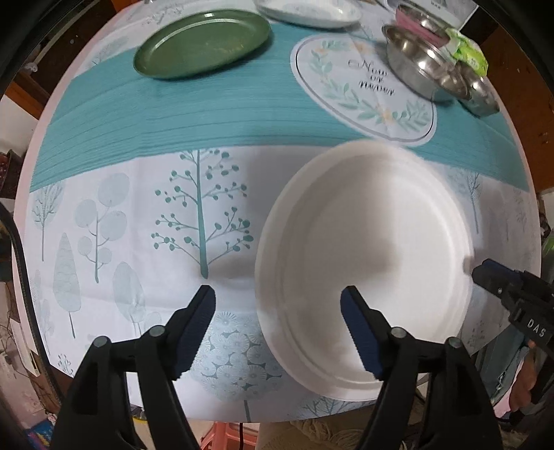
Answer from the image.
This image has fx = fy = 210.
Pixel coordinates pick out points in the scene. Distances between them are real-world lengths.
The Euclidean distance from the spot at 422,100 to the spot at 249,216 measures 0.274 meters.
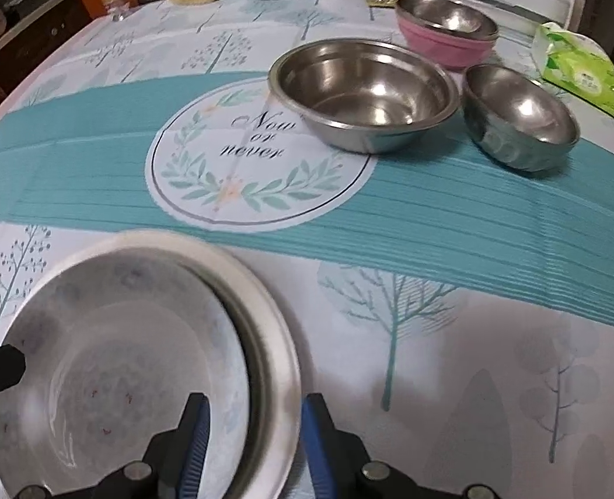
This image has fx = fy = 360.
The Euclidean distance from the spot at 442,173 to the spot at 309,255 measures 0.133 meters.
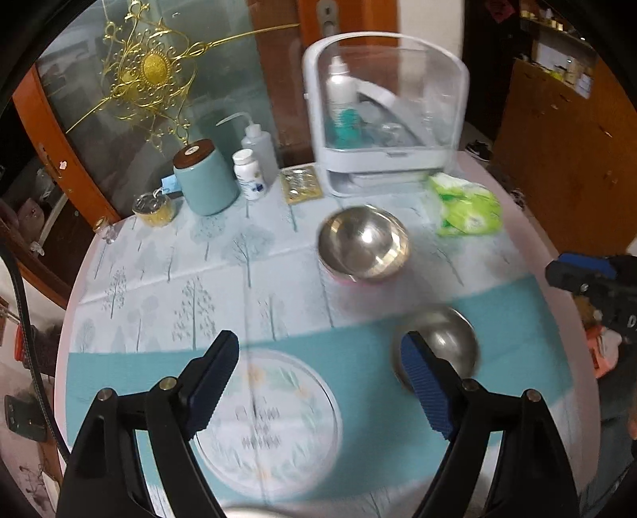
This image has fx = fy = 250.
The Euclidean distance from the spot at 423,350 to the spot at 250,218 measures 0.416 meters.
